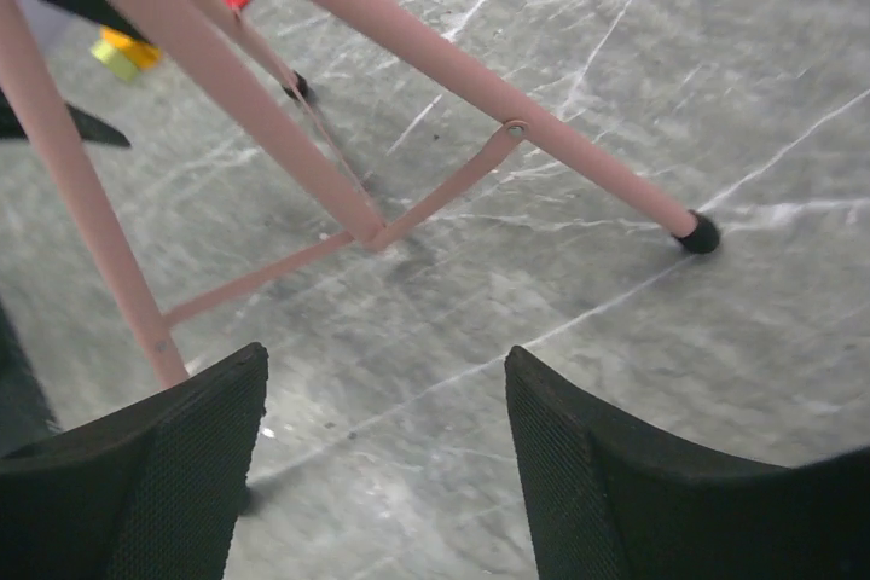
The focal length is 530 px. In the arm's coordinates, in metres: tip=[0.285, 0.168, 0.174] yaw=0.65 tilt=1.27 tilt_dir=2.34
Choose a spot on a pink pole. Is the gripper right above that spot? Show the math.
Pink pole: pixel (618, 178)
Going straight down, the gripper lands at: (504, 423)
Gap right in the image ≈ 0.074 m
Gap up in the image ≈ 0.093 m
Image right, in the arm's axes = (cos(yaw), sin(yaw)) = (cos(0.65), sin(0.65)) = (0.796, 0.605)
Image up, in the arm's axes = (-sin(yaw), cos(yaw)) = (-0.605, 0.796)
Move = gap right * image right + gap up * image up = 0.074 * (0.796, 0.605) + 0.093 * (-0.605, 0.796) = (0.003, 0.119) m
New position = tip + move = (0.285, 0.168) + (0.003, 0.119) = (0.288, 0.287) m
Distance to move = sqrt(0.003^2 + 0.119^2) = 0.119 m
Lined up (within 0.02 m)? 0.119 >= 0.02, so no
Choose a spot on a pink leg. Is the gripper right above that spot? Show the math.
Pink leg: pixel (38, 109)
Going straight down, the gripper lands at: (504, 423)
Gap right in the image ≈ -0.090 m
Gap up in the image ≈ 0.070 m
Image right, in the arm's axes = (cos(yaw), sin(yaw)) = (cos(0.65), sin(0.65)) = (0.796, 0.605)
Image up, in the arm's axes = (-sin(yaw), cos(yaw)) = (-0.605, 0.796)
Move = gap right * image right + gap up * image up = -0.090 * (0.796, 0.605) + 0.070 * (-0.605, 0.796) = (-0.114, 0.001) m
New position = tip + move = (0.285, 0.168) + (-0.114, 0.001) = (0.171, 0.169) m
Distance to move = sqrt((-0.114)^2 + 0.001^2) = 0.114 m
Lined up (within 0.02 m)? 0.114 >= 0.02, so no
